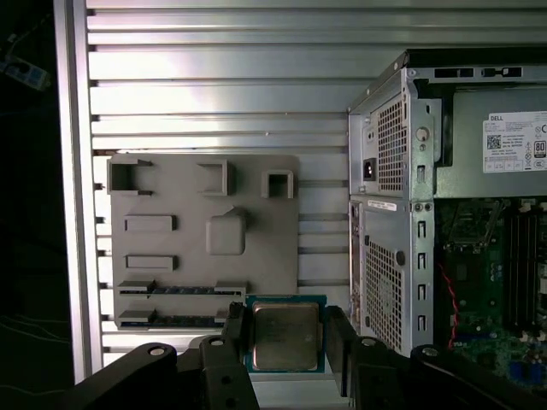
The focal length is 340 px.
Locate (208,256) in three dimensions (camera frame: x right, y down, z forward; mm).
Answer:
(-77, 55, 397)

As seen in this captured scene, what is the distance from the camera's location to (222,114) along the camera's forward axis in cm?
39.4

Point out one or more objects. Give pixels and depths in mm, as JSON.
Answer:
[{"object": "table", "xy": [214, 77], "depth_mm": 390}, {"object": "cpu", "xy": [284, 337], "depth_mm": 147}, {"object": "gray tray", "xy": [172, 196], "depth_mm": 391}]

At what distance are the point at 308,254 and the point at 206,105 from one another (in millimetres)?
213

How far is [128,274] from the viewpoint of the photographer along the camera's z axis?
0.40 m

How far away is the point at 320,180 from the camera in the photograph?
0.40 meters

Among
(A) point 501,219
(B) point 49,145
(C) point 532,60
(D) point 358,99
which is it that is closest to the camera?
(C) point 532,60

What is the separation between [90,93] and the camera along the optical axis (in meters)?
0.39

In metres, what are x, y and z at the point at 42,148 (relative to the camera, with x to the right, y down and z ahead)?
(-0.818, -0.217, 1.183)

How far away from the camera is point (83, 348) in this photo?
0.41 meters

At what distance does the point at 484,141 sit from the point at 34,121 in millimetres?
1385

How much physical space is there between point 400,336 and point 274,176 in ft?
0.64

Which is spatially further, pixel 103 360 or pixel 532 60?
pixel 103 360

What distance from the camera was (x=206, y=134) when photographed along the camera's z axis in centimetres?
39.5

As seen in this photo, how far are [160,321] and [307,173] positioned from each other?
24.2cm

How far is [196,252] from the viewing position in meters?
0.40

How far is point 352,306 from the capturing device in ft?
1.26

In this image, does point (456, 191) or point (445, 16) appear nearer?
point (456, 191)
